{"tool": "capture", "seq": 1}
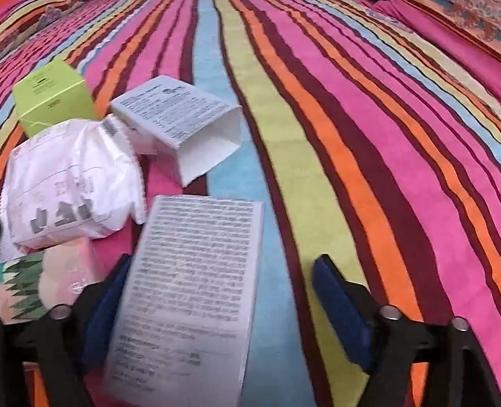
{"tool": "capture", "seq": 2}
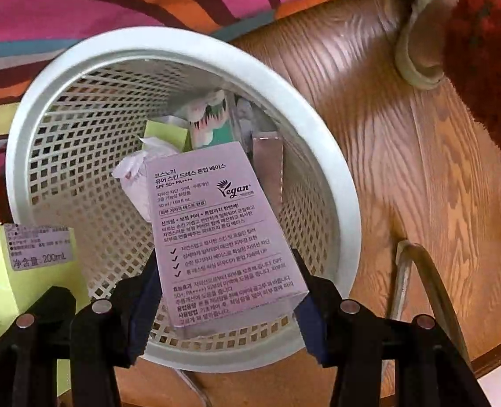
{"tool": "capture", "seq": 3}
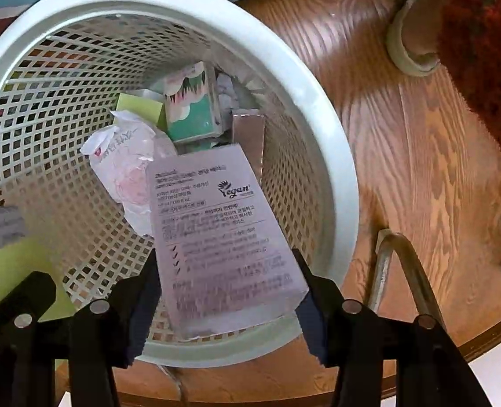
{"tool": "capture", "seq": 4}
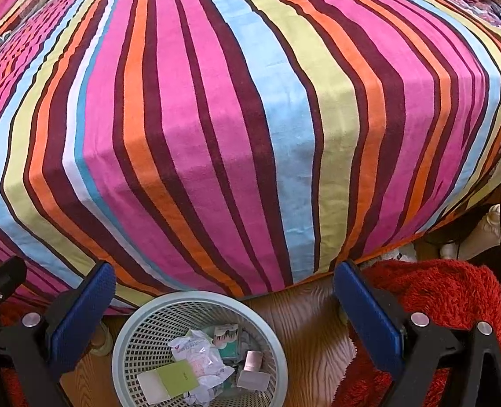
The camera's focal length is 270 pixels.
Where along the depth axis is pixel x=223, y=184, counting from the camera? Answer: 19.9 cm
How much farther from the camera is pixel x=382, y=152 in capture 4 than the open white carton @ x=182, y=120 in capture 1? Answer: 6.7 cm
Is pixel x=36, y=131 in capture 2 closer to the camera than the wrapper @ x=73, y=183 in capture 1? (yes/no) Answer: No
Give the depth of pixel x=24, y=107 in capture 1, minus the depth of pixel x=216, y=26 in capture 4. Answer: -7.6 cm
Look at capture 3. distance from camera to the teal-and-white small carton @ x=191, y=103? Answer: 23.3 cm
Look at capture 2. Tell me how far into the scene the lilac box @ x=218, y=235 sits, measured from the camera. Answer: 10.1 cm
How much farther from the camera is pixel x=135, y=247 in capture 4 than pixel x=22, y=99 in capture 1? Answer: 9.7 cm
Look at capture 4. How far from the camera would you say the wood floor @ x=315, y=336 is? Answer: 52.1 cm
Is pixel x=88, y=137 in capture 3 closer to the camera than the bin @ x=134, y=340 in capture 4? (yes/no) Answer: Yes
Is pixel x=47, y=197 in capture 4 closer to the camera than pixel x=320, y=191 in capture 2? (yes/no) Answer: No
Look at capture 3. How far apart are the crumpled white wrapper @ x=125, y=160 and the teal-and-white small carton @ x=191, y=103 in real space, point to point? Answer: 8.1 cm
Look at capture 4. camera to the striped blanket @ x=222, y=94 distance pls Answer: 17.3 cm
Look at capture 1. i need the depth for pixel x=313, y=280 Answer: 11.6 cm
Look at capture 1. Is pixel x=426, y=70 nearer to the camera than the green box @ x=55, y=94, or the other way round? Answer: The green box @ x=55, y=94
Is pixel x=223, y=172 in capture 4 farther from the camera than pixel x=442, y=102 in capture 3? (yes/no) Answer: No
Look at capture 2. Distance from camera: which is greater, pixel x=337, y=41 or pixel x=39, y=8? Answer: Pixel x=337, y=41
